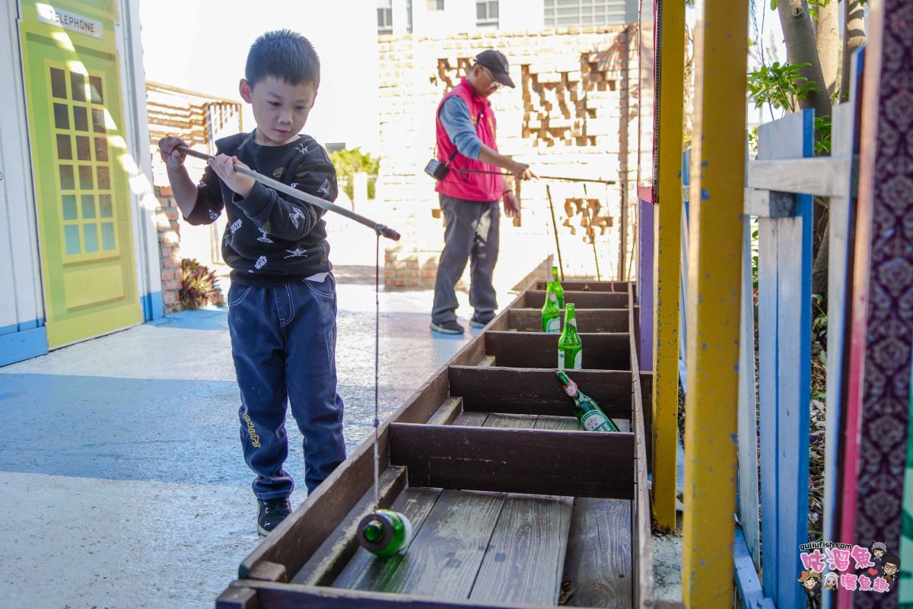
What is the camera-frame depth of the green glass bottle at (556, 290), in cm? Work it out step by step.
Opposite edges: (551, 267), (562, 309)
Real size across the view ≈ 29.7 cm
Size in the image = √((562 − 551)² + (309 − 267)²) = 43 px
Focal length ≈ 770 px
Depth = focal length × real size ÷ size in the image = 770 × 29.7 ÷ 43 = 531.8 cm
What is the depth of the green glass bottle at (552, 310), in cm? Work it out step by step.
Opposite edges: (551, 280), (551, 333)
Real size across the view ≈ 33.5 cm
Size in the image = 333 − 280 = 53 px
Depth = focal length × real size ÷ size in the image = 770 × 33.5 ÷ 53 = 486.7 cm
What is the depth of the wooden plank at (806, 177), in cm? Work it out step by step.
Opposite edges: (746, 172), (850, 177)
Real size across the view ≈ 19.9 cm
Size in the image = √((850 − 746)² + (177 − 172)²) = 104 px
Depth = focal length × real size ÷ size in the image = 770 × 19.9 ÷ 104 = 147.3 cm
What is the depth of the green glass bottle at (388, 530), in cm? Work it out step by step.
Opposite edges: (356, 533), (412, 533)
Real size across the view ≈ 14.4 cm
Size in the image = 412 − 356 = 56 px
Depth = focal length × real size ÷ size in the image = 770 × 14.4 ÷ 56 = 198.0 cm
